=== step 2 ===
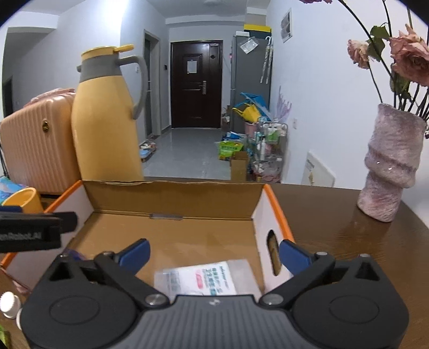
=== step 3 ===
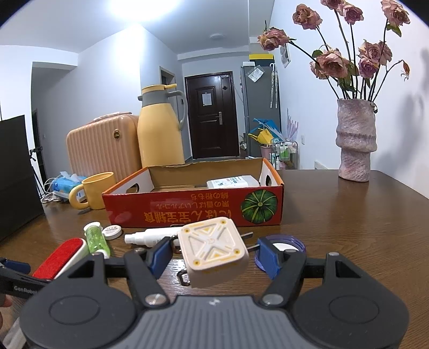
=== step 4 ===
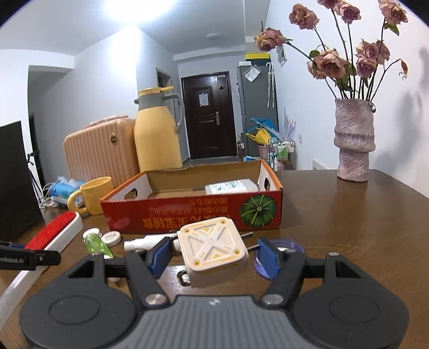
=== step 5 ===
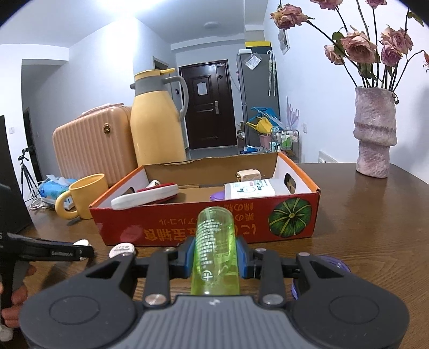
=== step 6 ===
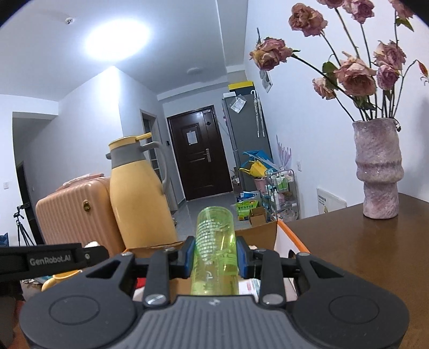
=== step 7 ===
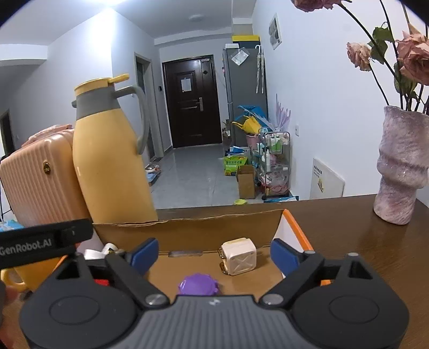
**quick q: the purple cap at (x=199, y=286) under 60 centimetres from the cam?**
yes

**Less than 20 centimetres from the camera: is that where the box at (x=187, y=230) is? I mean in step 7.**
no

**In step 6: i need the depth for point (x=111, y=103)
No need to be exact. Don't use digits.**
two hundred forty-five centimetres

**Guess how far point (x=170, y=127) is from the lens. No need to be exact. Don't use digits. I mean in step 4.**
fifty-seven centimetres

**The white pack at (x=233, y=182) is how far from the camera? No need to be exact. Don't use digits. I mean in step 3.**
thirty-four centimetres

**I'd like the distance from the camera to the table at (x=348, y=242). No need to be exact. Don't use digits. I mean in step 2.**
twenty-nine centimetres

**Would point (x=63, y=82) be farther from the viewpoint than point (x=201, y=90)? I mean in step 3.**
no

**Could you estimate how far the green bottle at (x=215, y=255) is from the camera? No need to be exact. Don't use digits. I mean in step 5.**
twelve centimetres

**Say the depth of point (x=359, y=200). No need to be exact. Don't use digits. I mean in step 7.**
forty-one centimetres

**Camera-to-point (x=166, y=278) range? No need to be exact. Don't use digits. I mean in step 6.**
seven centimetres

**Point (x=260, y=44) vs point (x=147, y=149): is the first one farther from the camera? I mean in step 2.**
no

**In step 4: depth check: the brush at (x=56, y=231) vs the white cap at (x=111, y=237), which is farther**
the white cap

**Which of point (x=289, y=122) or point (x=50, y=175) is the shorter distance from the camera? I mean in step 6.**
point (x=289, y=122)

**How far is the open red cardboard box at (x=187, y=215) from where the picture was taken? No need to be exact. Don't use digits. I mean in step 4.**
thirty-three centimetres

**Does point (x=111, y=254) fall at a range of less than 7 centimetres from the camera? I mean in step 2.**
no

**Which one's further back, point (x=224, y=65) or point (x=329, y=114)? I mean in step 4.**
point (x=224, y=65)

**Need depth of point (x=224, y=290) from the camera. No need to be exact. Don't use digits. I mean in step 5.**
ten centimetres

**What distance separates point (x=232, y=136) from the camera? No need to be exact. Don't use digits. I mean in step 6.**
two hundred ninety-two centimetres

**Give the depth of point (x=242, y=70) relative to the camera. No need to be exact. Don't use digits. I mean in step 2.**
two hundred thirty-nine centimetres

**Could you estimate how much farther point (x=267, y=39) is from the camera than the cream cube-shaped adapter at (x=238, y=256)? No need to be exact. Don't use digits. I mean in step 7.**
one hundred sixty-one centimetres

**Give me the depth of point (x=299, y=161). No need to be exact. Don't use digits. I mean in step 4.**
one hundred ninety centimetres

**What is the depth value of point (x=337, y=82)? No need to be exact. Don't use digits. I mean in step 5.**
eighty-eight centimetres

